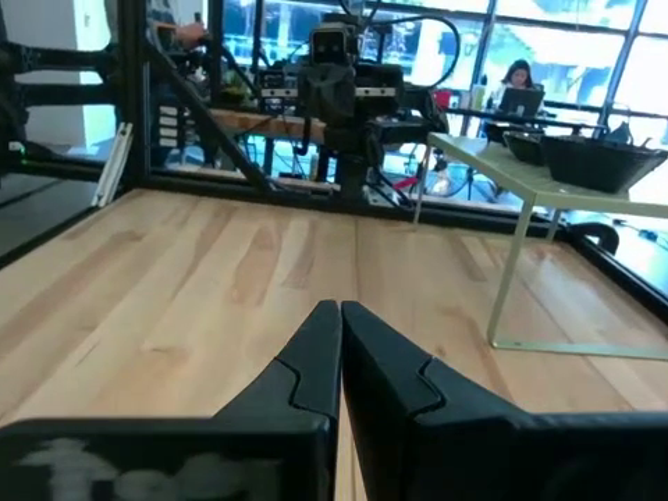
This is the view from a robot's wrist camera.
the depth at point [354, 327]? Approx. 3.5 inches.
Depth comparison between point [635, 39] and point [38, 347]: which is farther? Point [635, 39].
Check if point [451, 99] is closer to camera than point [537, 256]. No.
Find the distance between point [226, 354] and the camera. Approx. 14.6 inches.
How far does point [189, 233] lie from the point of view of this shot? Approx. 23.7 inches.
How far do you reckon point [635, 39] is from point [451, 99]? Approx. 65.1 inches.
